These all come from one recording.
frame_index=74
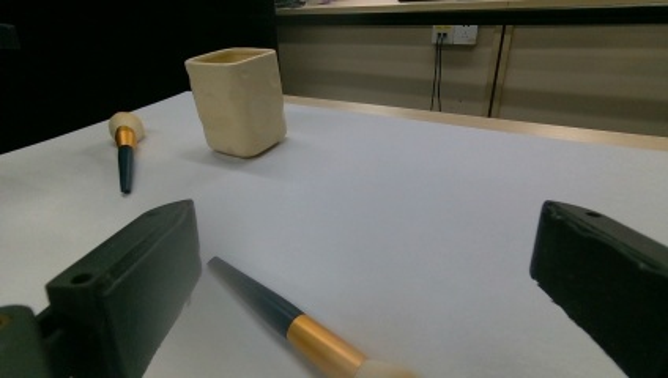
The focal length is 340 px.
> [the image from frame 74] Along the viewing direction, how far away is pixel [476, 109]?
roughly 1431 mm
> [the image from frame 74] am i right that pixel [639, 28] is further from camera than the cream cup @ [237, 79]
yes
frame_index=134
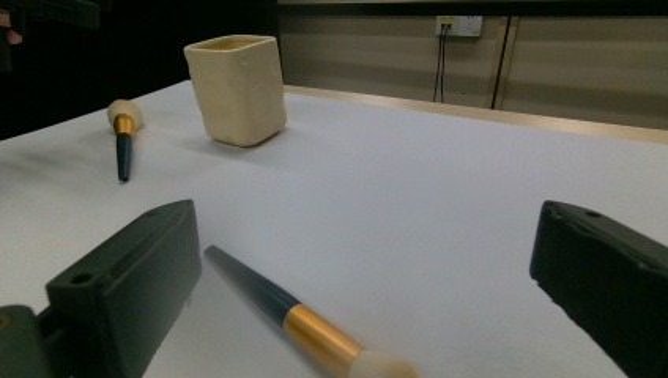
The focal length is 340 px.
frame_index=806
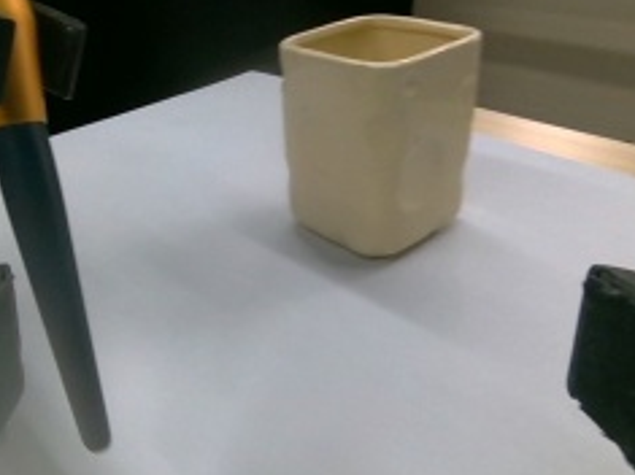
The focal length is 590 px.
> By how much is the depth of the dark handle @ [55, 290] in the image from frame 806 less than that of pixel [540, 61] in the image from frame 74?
1098 mm
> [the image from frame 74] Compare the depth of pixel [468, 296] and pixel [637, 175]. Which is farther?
pixel [637, 175]
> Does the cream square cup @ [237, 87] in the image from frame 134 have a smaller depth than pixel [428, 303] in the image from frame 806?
no
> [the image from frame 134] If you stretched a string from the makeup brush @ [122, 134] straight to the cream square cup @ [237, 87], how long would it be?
roughly 167 mm
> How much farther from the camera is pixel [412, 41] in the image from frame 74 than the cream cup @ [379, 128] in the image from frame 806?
1136 mm
